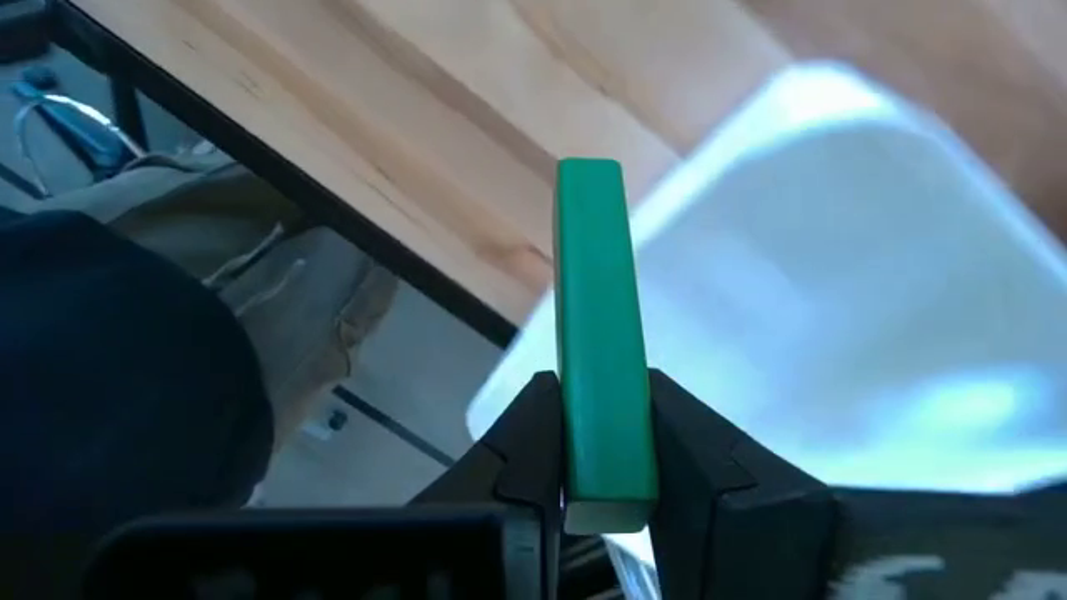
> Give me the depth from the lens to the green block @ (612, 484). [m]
0.079
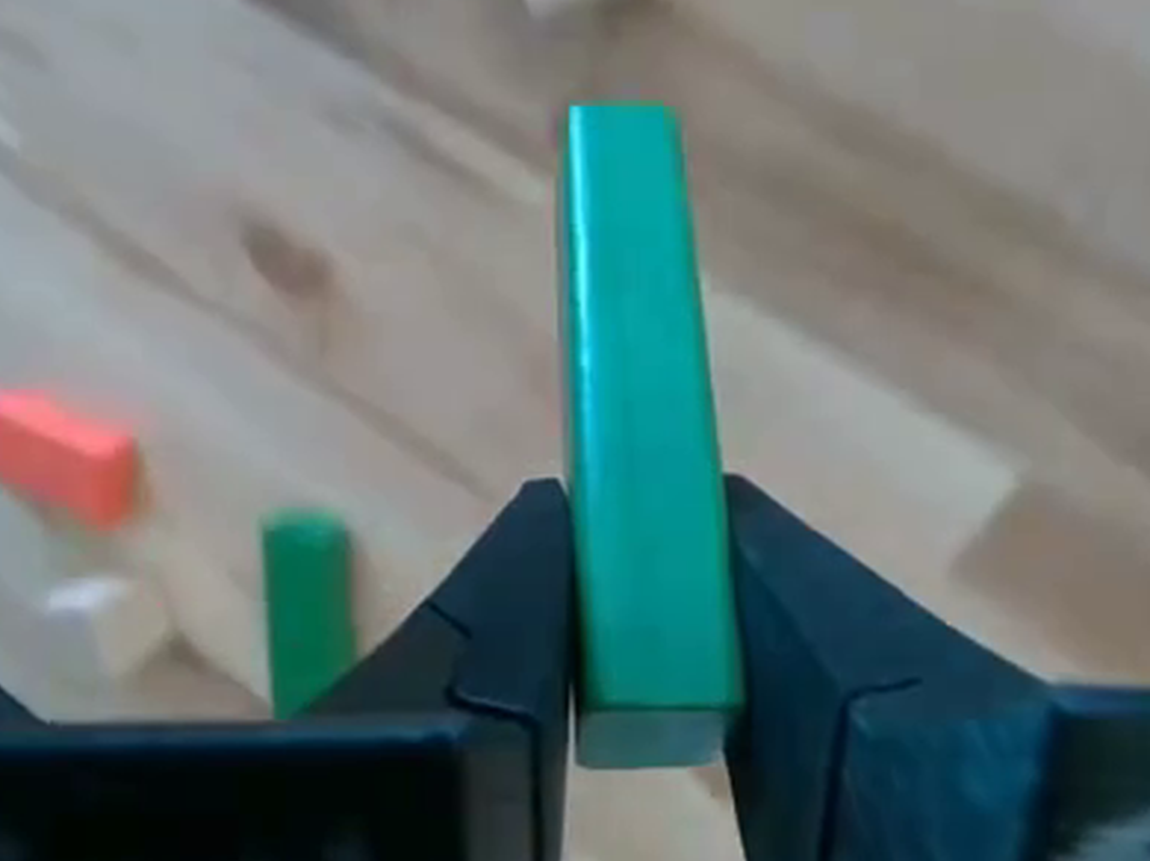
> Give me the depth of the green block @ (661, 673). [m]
0.080
